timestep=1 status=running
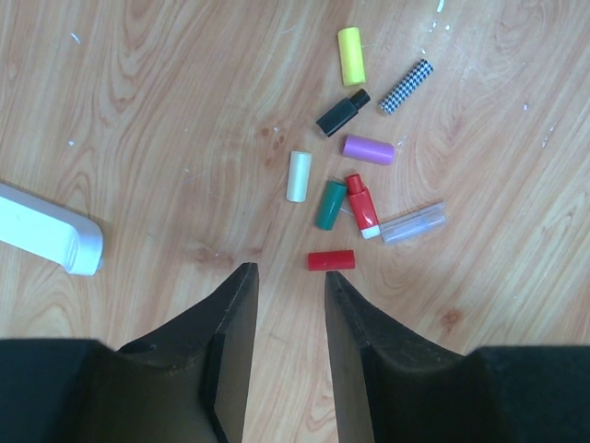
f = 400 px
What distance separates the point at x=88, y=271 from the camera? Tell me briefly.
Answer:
Looks like 25.0 centimetres.
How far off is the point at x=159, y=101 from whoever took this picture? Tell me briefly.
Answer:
Estimated at 24.8 centimetres.
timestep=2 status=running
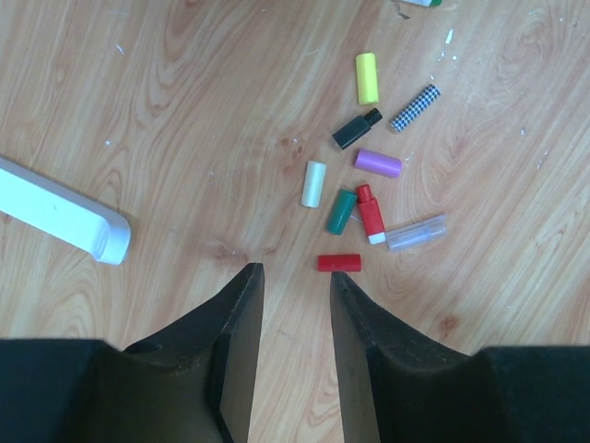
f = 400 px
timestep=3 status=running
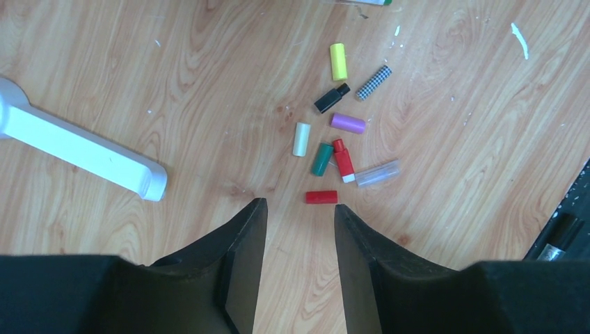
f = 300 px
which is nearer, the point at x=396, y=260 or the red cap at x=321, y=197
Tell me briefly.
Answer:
The point at x=396, y=260, I think.
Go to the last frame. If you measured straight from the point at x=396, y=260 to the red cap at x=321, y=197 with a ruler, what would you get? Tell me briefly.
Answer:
~21.0 centimetres
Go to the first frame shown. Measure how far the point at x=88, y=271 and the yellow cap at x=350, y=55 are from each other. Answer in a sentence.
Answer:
That's roughly 20.8 centimetres.
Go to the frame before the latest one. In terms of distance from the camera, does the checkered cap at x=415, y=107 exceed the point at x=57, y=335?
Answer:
no
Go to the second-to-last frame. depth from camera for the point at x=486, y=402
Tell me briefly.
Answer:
3.3 centimetres, roughly.
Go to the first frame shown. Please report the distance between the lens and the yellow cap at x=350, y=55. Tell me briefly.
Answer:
About 22.9 centimetres.
